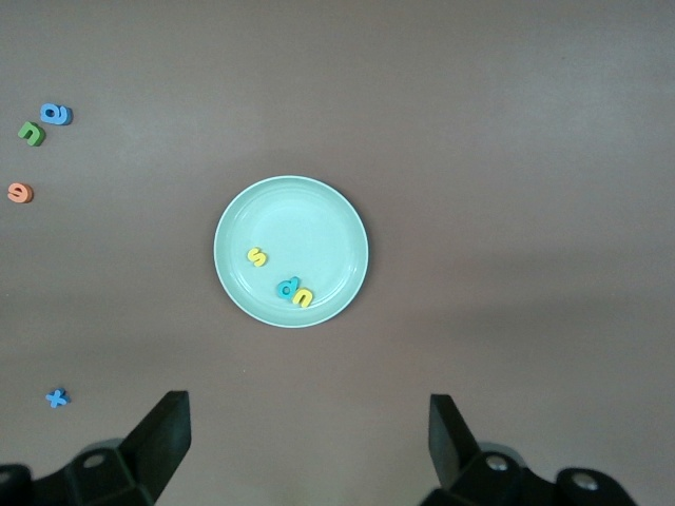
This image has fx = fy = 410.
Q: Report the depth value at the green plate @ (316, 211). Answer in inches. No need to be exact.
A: 21 in
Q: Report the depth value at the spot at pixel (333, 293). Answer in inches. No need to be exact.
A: 22 in
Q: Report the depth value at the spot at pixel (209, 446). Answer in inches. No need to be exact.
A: 24 in
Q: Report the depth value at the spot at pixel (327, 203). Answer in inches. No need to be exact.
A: 21 in
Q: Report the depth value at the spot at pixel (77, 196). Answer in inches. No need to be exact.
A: 21 in
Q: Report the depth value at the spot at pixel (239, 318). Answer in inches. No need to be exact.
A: 22 in
